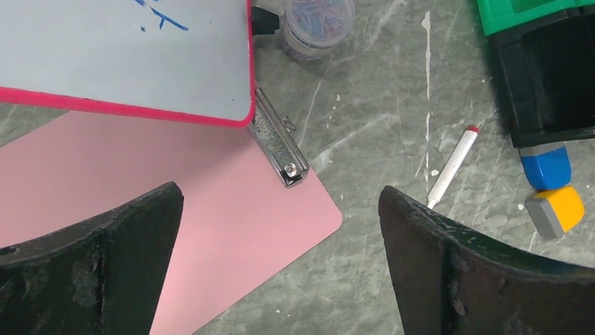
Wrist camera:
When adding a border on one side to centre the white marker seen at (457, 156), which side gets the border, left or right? right
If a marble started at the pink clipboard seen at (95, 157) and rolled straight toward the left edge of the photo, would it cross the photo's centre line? no
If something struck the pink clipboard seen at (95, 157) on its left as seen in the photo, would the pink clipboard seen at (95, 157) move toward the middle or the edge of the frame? the middle
